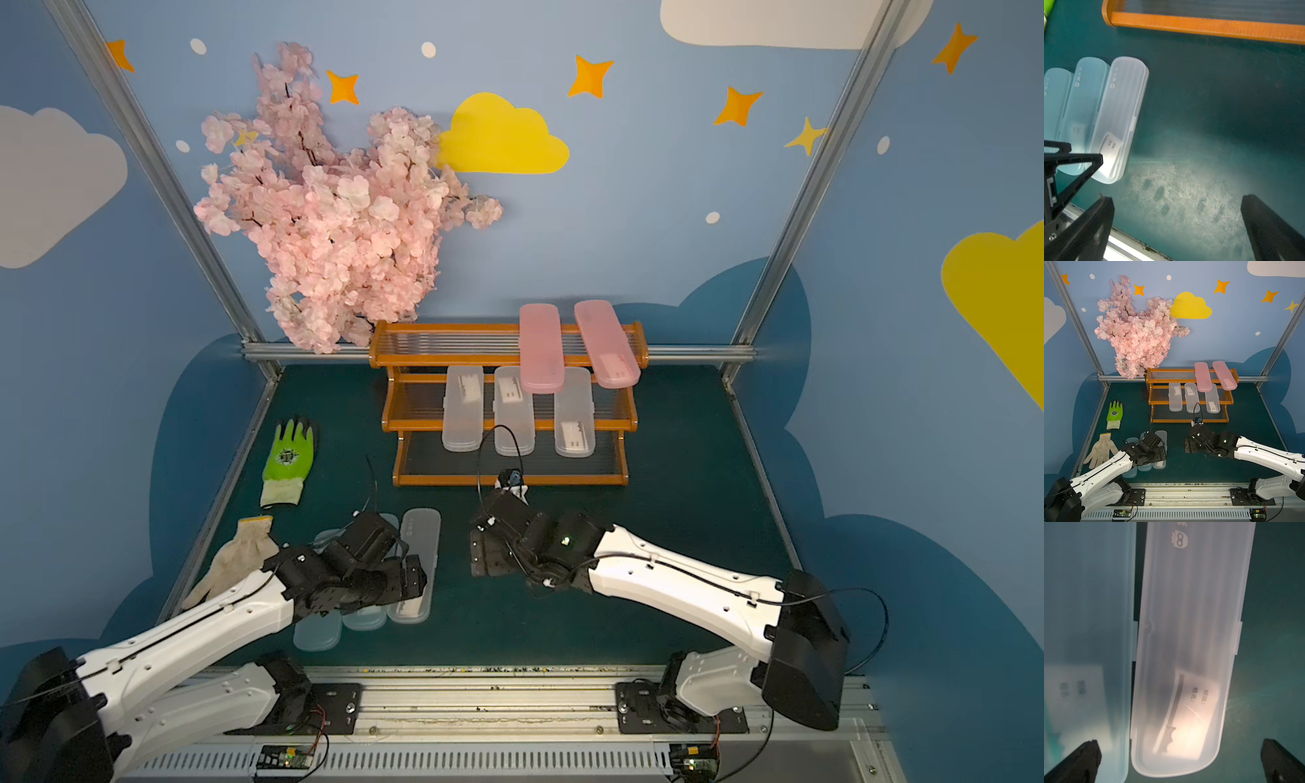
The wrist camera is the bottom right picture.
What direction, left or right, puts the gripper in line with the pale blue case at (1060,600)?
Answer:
Left.
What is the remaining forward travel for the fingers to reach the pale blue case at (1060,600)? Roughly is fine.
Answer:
3 cm.
